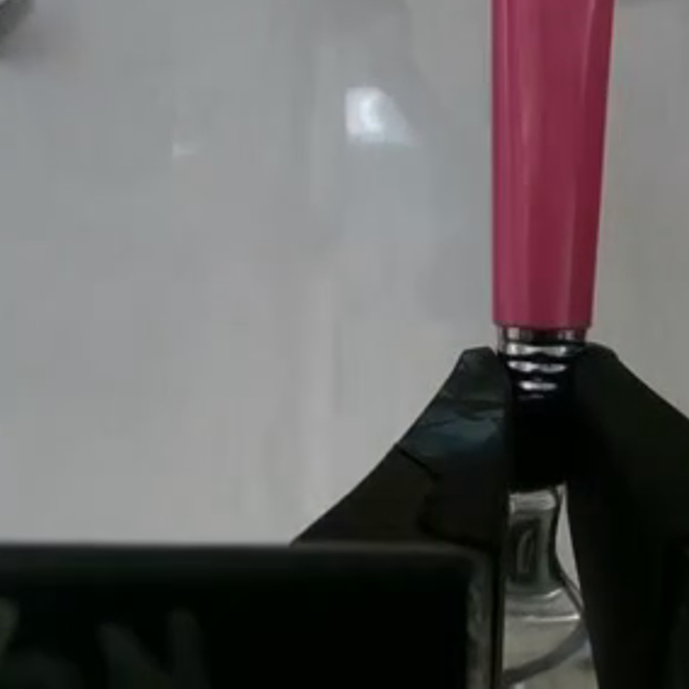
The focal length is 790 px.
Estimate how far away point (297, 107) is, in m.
0.386
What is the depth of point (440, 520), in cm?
6.2
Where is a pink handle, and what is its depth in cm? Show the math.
Pixel: (549, 302)
Endpoints: (496, 72), (607, 72)
Apparent size = 607 − 496 = 111 px
True size ≈ 1.4 cm
Distance = focal length × true size ÷ apparent size = 790 × 1.4 ÷ 111 = 10.0 cm
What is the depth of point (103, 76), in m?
0.400
